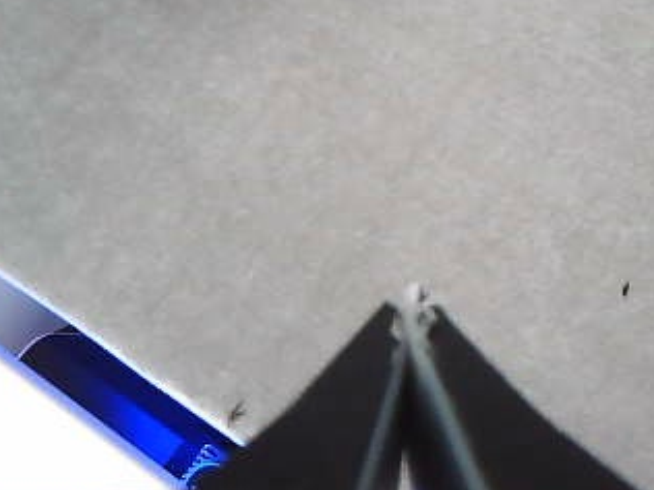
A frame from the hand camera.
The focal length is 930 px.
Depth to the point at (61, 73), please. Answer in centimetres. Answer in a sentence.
The point at (61, 73) is at a depth of 42.3 cm.
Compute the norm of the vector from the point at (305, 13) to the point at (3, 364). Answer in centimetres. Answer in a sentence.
As the crow flies, the point at (305, 13) to the point at (3, 364) is 19.4 cm.
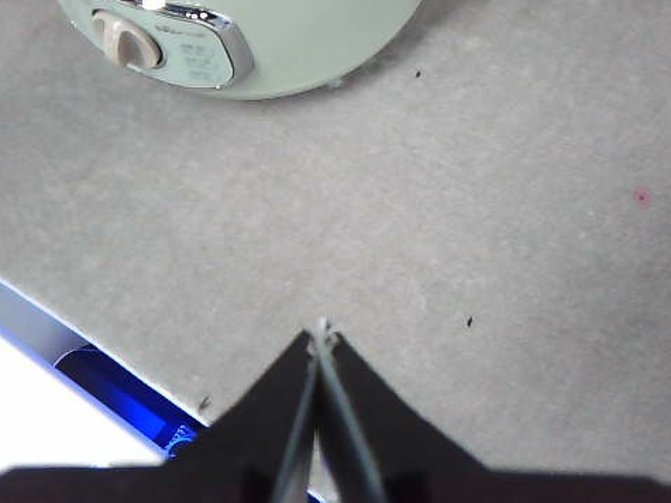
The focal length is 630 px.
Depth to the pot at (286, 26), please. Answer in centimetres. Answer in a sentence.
The pot at (286, 26) is at a depth of 32.8 cm.
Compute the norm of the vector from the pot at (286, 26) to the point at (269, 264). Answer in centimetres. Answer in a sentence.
As the crow flies, the pot at (286, 26) to the point at (269, 264) is 14.3 cm.
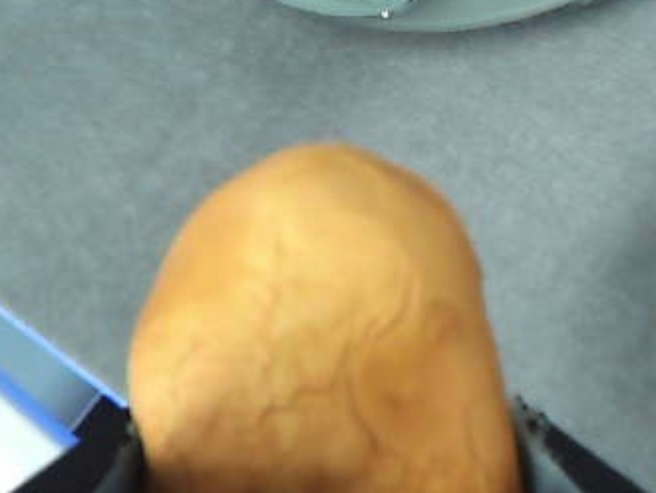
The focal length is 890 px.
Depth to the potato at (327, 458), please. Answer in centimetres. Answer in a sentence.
The potato at (327, 458) is at a depth of 10.3 cm.
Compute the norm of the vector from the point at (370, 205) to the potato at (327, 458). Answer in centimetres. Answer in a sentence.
As the crow flies, the point at (370, 205) to the potato at (327, 458) is 3.2 cm.
